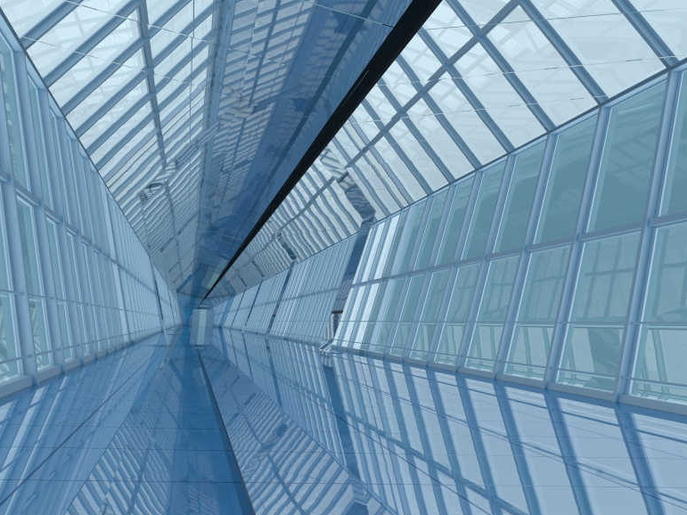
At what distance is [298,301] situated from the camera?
143 ft

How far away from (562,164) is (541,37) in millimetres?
31373

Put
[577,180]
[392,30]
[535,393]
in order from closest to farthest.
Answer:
[392,30] → [535,393] → [577,180]

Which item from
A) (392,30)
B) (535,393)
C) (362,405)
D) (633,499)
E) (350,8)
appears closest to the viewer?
(633,499)

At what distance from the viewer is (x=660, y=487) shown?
4.48 m

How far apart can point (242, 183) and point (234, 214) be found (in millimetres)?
5205

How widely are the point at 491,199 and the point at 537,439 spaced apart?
31536 millimetres

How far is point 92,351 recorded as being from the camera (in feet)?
48.4

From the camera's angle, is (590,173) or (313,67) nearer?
(313,67)

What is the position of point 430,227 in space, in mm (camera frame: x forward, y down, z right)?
(38911, -1554, 4380)

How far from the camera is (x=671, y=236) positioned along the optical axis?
3926cm

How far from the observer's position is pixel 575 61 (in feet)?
31.2

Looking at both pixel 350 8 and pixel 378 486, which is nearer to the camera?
pixel 378 486

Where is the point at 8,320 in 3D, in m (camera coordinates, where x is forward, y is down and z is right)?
(18.67, 1.39, -7.87)

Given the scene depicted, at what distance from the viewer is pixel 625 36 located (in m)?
8.63

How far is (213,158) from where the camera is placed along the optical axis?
15450 millimetres

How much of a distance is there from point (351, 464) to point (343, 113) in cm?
705

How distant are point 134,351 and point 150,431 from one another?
44.3ft

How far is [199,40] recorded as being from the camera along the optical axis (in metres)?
8.84

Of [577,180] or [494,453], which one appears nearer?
[494,453]

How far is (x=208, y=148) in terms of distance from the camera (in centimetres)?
1463

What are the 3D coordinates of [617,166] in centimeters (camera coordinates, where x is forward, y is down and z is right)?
(3931, -467, 1412)

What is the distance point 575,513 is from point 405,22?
4981mm
